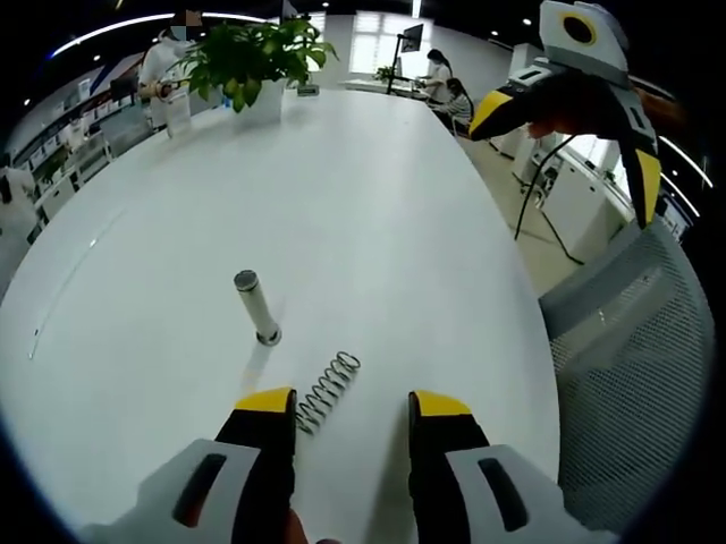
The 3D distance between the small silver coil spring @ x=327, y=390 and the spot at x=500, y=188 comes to 2938 mm.
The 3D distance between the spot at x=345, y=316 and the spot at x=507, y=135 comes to 4767 mm.
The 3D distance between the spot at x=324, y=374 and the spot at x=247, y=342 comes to 55 mm.
